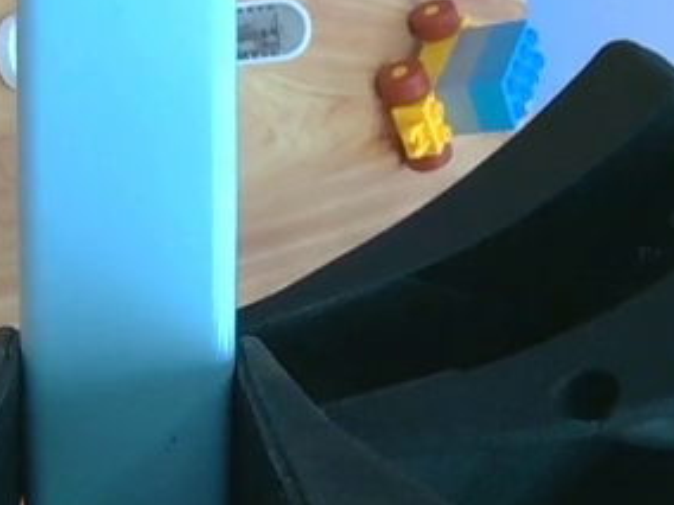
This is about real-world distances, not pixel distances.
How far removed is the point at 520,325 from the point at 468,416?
0.04 meters

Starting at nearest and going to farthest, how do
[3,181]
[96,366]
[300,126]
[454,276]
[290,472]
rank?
[290,472], [96,366], [454,276], [3,181], [300,126]

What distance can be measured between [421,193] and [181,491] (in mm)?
517

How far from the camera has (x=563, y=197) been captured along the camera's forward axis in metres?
0.18

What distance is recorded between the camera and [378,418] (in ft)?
0.54

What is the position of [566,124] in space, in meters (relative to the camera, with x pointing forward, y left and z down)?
(0.190, -0.039, -0.023)

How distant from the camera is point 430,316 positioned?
0.615 ft

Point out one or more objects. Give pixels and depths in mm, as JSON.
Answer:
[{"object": "stapler", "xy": [126, 93], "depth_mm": 121}]

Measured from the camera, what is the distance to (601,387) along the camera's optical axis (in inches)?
6.35

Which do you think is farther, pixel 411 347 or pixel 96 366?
pixel 411 347

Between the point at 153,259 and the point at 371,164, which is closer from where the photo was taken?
the point at 153,259

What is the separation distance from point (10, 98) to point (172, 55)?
22.3 centimetres

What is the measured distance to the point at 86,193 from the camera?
12.1 centimetres

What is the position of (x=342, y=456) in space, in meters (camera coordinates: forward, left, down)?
(0.097, 0.000, 0.019)

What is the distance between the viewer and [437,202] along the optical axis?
19.3 cm

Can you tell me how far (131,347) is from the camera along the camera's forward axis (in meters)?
0.12

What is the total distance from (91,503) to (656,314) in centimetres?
8.7

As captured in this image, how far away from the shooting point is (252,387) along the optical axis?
117 millimetres
